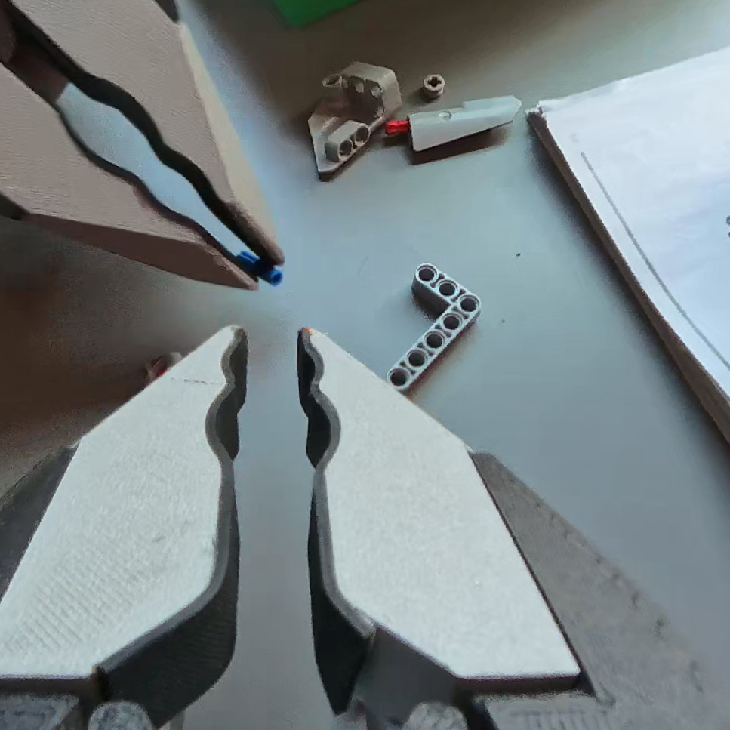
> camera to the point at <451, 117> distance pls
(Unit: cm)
21.9
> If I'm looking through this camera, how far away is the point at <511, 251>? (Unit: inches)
8.2
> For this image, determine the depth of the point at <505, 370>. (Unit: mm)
192
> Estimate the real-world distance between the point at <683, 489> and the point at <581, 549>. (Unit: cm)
11.3
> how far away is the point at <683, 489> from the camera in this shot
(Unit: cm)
18.0
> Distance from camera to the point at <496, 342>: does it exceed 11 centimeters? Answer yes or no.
yes
